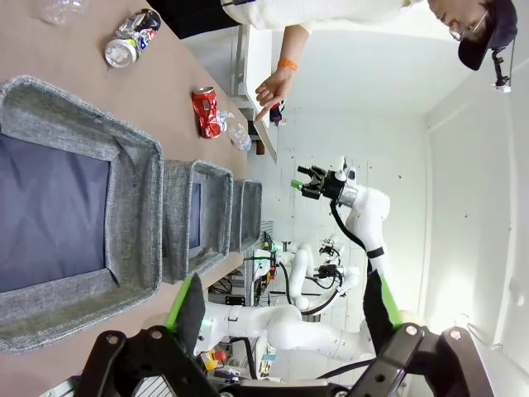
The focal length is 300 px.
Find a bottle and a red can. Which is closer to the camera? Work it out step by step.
Bottle: at (55, 11), depth ≈ 24.1 cm
Red can: at (204, 97), depth ≈ 67.1 cm
Compare the depths: 24.1 < 67.1
Answer: bottle
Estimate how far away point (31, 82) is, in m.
0.173
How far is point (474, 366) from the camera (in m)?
0.069
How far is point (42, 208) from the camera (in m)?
0.269
